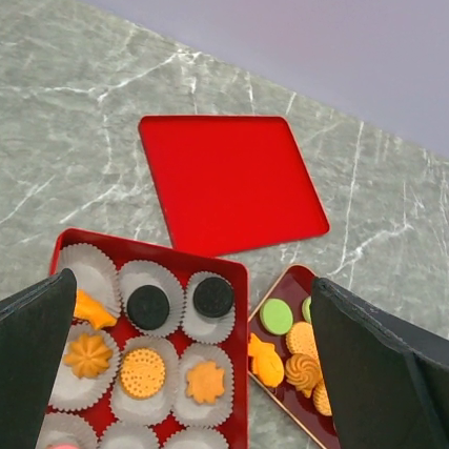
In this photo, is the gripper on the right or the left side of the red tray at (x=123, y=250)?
right
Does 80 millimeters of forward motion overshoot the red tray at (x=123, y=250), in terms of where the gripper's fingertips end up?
no
